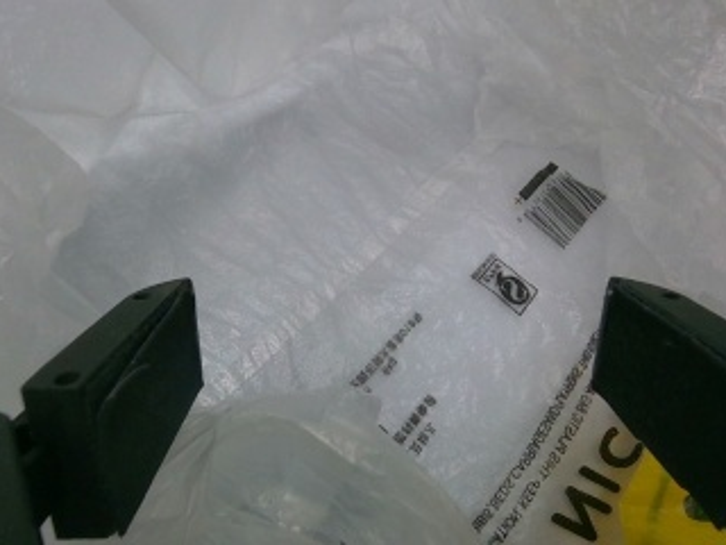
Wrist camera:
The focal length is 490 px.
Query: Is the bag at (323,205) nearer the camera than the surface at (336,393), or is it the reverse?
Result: It looks like the surface at (336,393) is nearer.
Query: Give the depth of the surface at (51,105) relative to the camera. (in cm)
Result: I'd estimate 17.0 cm.
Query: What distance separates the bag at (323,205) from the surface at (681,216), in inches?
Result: About 5.8 in, straight-line.
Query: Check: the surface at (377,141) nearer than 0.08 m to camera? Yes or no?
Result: No.
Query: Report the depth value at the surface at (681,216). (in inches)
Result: 8.0 in or so.
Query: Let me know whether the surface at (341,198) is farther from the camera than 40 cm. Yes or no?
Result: No.
